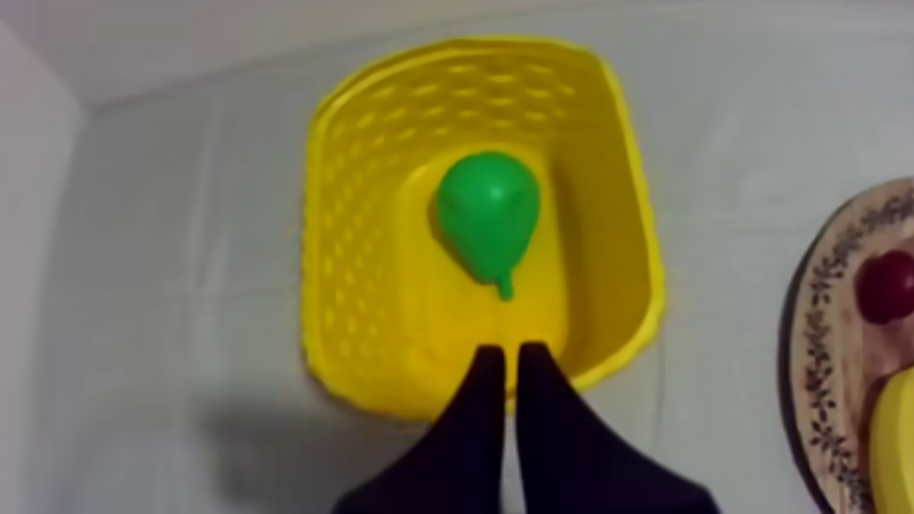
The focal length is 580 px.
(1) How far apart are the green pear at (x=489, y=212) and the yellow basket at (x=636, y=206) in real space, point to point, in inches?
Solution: about 4.1 inches
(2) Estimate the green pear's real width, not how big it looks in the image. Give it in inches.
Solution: about 2.8 inches
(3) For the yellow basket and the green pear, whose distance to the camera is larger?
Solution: the green pear
